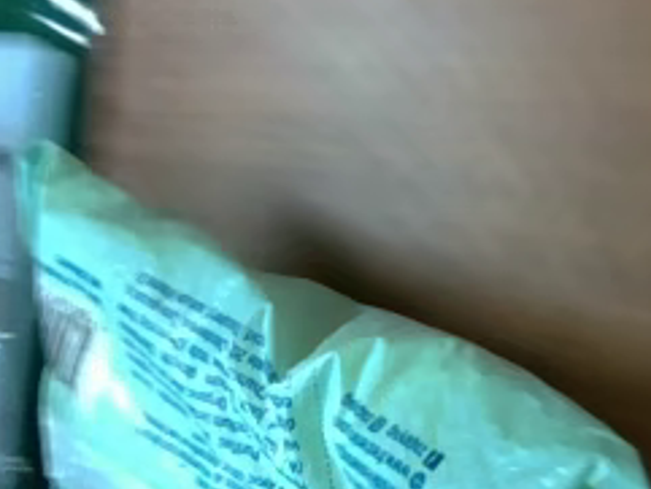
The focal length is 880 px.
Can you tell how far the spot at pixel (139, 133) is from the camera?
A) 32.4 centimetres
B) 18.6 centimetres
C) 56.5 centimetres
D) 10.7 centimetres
B) 18.6 centimetres
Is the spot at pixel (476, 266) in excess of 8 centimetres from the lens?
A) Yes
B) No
A) Yes
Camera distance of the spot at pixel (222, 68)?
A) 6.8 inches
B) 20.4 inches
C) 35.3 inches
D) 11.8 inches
A) 6.8 inches
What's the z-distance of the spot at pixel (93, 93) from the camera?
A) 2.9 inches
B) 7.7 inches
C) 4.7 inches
B) 7.7 inches
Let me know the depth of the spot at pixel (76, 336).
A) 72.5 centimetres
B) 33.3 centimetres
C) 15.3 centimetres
C) 15.3 centimetres
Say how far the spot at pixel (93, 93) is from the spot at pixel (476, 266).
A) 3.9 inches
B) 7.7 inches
A) 3.9 inches
